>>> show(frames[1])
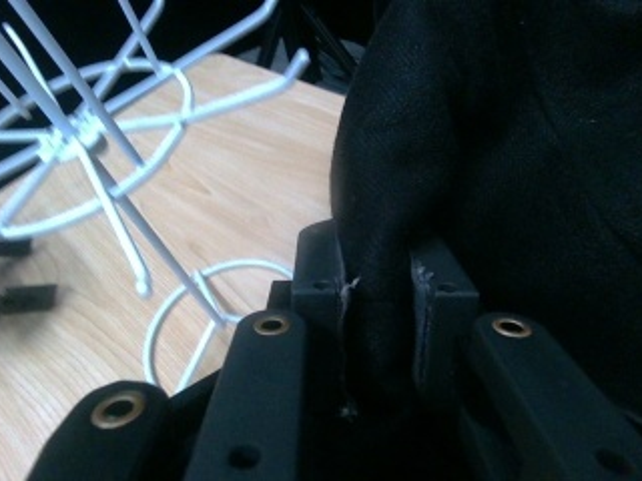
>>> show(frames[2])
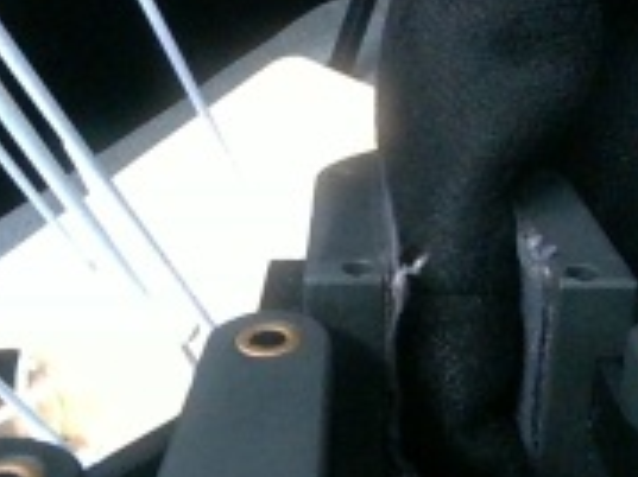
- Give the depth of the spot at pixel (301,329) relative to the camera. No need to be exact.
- ~7 cm.
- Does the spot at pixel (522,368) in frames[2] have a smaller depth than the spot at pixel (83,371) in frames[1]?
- Yep.
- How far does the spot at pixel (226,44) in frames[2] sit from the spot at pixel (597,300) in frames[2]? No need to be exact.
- ~155 cm.
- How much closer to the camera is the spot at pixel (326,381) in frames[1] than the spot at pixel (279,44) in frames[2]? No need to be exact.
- 155 cm.
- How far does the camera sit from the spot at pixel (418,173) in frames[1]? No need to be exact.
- ~9 cm.
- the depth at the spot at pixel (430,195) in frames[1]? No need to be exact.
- ~9 cm.
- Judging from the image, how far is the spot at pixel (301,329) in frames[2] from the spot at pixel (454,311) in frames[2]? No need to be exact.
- ~2 cm.
